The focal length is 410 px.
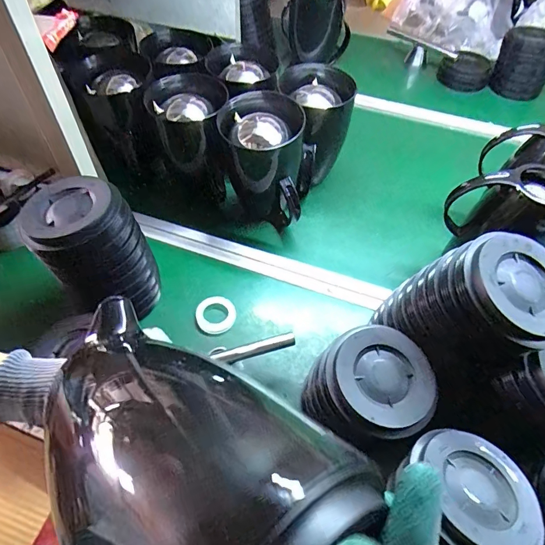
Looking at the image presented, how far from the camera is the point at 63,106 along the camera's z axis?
0.593 metres

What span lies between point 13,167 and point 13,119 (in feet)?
0.373

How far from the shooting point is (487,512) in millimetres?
365

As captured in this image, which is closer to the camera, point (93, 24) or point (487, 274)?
point (487, 274)

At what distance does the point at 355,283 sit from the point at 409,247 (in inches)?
5.55

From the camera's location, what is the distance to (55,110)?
1.964 feet

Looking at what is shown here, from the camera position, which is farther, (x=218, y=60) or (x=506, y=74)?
(x=506, y=74)

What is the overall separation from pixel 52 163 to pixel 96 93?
0.165m

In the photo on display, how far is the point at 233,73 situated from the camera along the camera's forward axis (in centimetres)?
72.1

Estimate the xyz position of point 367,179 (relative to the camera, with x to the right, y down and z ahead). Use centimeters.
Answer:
(19.6, -19.3, 83.9)

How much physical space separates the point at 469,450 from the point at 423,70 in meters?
1.011

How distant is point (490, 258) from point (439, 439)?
0.615 ft

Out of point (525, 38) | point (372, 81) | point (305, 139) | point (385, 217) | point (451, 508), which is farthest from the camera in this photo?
point (372, 81)

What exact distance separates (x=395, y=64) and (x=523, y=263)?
1028 mm

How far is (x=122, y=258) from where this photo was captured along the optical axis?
0.516 meters

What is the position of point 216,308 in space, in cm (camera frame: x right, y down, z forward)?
(-8.4, 5.5, 61.1)

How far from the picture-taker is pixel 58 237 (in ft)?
1.501

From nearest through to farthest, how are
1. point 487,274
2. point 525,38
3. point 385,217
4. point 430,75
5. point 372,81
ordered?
1. point 487,274
2. point 385,217
3. point 525,38
4. point 430,75
5. point 372,81

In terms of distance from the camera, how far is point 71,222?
0.469 metres

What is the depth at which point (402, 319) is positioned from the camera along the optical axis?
51.6 centimetres

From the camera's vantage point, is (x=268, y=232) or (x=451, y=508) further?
(x=268, y=232)

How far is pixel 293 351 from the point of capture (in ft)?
1.921

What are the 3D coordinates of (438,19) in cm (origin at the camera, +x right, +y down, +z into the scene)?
(65.7, -100.0, 161.0)
